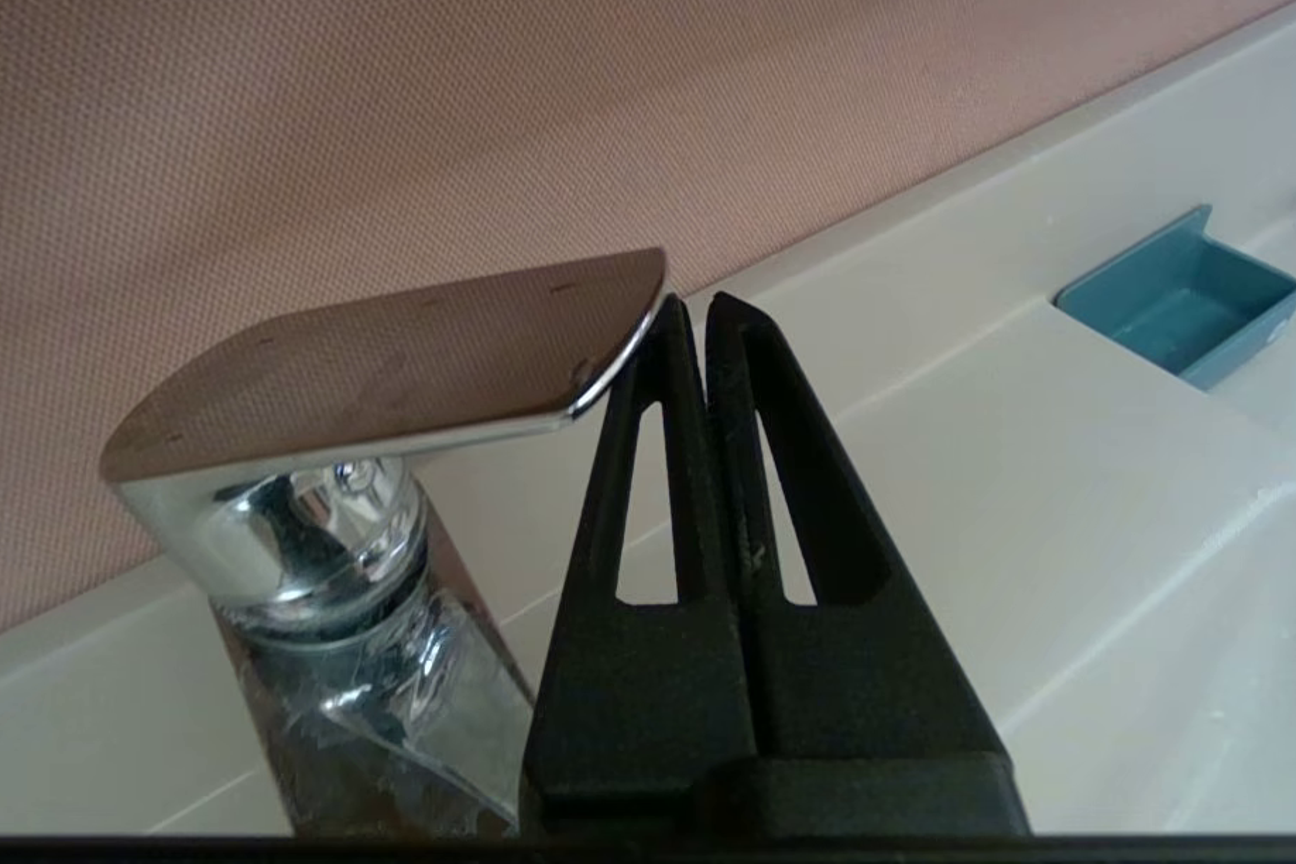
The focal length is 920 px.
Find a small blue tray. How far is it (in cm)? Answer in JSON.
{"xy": [1180, 297], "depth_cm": 44.7}
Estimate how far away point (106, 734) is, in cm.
25.9
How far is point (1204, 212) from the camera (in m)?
0.431
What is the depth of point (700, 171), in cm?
29.3
